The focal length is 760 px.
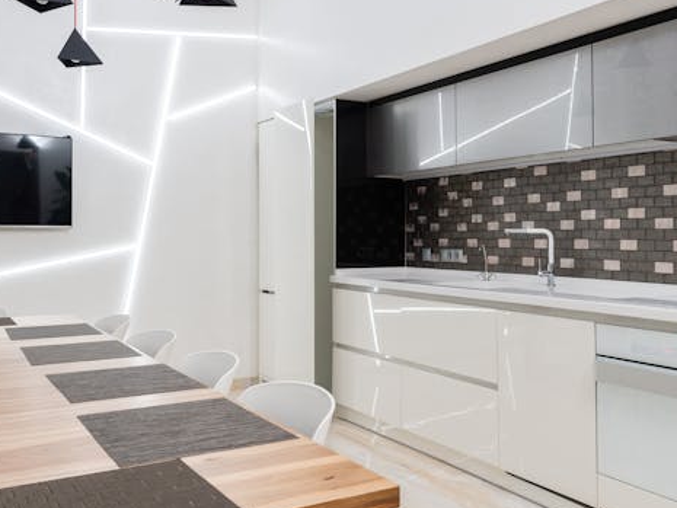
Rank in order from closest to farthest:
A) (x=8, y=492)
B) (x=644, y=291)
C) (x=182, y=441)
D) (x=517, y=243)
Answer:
(x=8, y=492), (x=182, y=441), (x=644, y=291), (x=517, y=243)

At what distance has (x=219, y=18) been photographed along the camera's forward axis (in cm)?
573

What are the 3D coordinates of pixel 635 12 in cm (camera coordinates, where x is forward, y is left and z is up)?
(287, -117, 95)

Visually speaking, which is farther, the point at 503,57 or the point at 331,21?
the point at 331,21

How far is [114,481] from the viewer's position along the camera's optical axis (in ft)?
4.35

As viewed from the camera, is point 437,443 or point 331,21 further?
point 331,21

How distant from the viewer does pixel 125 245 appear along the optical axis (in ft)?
17.8

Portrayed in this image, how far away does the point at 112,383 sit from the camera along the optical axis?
2.19m

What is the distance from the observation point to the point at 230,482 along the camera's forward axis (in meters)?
1.30

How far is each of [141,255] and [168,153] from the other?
0.75 meters

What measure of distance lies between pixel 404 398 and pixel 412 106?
1696 mm

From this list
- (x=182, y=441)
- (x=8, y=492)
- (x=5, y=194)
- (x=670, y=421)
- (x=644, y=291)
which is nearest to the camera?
(x=8, y=492)

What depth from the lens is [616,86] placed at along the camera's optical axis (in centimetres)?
304

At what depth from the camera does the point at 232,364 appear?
8.71 ft

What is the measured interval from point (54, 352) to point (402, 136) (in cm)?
253

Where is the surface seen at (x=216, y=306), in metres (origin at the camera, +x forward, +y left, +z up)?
(5.68, 0.87, -0.38)

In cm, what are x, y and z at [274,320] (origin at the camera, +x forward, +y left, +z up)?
(541, 43, -47)

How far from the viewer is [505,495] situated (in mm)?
3340

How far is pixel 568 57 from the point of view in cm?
330

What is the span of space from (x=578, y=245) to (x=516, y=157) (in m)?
0.54

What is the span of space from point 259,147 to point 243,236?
67 cm

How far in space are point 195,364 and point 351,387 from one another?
2.04 meters

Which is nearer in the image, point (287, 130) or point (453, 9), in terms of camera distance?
point (453, 9)
